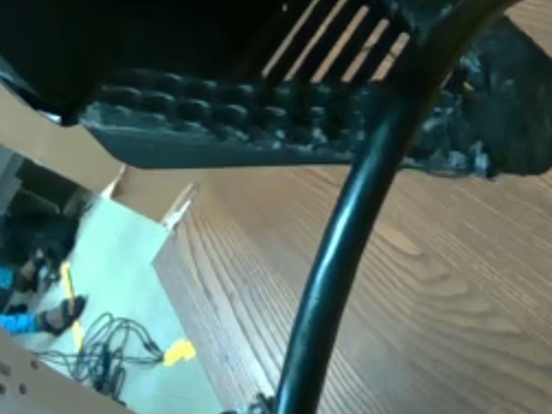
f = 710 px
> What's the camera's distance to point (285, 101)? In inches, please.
Approx. 4.4 inches
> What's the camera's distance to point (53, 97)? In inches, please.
Approx. 4.6 inches
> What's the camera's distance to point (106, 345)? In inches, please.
Approx. 109.0 inches
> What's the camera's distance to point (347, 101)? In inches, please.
Approx. 4.3 inches
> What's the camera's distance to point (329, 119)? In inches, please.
Approx. 4.3 inches
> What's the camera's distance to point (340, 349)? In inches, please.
Approx. 25.7 inches
